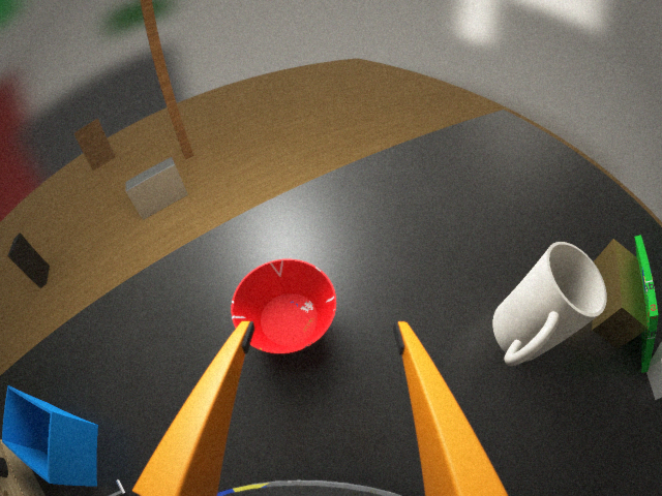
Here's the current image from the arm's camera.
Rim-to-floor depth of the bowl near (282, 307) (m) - 0.034 meters
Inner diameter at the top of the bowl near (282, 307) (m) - 0.087 meters
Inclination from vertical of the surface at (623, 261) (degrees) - 90 degrees
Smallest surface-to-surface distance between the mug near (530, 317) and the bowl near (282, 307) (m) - 0.152 meters
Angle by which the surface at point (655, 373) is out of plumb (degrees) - 0 degrees
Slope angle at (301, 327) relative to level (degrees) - 0 degrees
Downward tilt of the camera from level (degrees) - 50 degrees
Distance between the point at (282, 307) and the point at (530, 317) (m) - 0.228 meters
